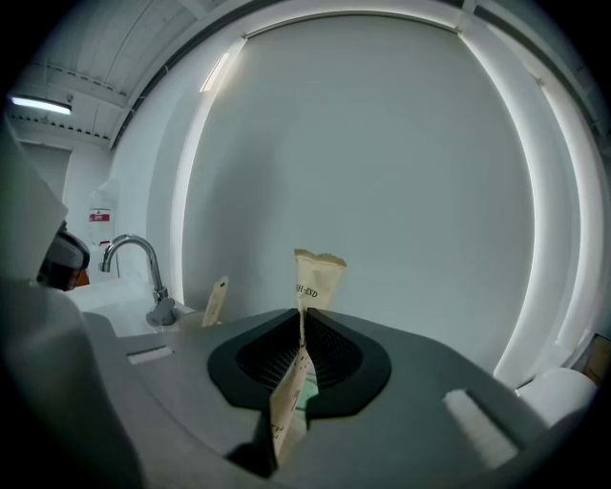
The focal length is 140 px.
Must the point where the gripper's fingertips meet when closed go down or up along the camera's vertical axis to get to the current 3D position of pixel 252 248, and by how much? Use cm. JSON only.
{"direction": "up", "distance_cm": 3.0}

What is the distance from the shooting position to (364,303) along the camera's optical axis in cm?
36.1

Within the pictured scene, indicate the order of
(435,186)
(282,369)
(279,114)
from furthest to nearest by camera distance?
1. (279,114)
2. (435,186)
3. (282,369)

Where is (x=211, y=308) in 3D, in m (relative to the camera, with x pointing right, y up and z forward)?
(-0.162, -0.113, 0.206)

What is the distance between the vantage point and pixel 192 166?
0.507 m

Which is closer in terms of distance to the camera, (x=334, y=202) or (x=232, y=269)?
(x=334, y=202)

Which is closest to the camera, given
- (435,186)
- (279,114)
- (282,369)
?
(282,369)

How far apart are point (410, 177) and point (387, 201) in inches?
3.91

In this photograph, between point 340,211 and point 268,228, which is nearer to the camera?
point 340,211

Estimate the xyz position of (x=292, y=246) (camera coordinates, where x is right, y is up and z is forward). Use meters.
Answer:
(-0.040, -0.015, 0.402)

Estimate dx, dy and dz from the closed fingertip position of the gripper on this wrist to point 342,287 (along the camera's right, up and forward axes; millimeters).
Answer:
(102, -70, 267)

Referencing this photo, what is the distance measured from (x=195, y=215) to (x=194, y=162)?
0.254 meters

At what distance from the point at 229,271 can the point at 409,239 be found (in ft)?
1.831

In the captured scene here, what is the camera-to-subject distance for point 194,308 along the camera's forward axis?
20.15 inches

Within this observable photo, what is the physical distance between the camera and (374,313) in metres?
0.355

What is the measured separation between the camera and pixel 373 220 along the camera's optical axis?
0.349 m

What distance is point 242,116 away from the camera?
0.437 metres

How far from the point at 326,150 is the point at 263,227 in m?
0.290

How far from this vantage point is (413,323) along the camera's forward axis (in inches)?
12.87

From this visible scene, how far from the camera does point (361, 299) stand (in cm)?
36.3

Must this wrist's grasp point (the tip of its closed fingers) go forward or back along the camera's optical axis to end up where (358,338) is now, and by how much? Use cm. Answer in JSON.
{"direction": "back", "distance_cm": 4.4}

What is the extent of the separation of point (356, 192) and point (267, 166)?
0.919ft

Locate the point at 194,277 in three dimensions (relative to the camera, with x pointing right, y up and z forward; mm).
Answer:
(-473, -151, 506)

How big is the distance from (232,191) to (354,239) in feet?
1.386

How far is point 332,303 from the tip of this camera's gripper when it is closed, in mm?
308

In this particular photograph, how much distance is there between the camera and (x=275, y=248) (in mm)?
415

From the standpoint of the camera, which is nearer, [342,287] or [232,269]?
[342,287]
